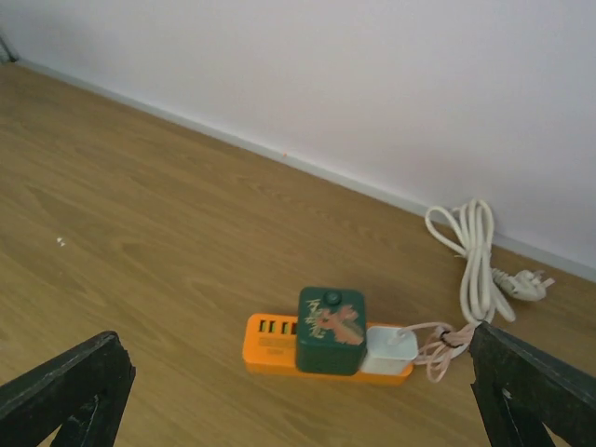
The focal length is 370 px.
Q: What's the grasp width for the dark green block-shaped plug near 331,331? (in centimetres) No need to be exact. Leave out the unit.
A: 6
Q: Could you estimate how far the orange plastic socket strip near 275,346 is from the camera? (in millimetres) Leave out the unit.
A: 342
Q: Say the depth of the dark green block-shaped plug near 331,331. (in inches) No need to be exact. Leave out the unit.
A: 11
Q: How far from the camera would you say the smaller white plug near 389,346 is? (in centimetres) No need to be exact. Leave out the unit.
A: 30
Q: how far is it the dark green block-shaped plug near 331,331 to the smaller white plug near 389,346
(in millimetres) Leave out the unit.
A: 55
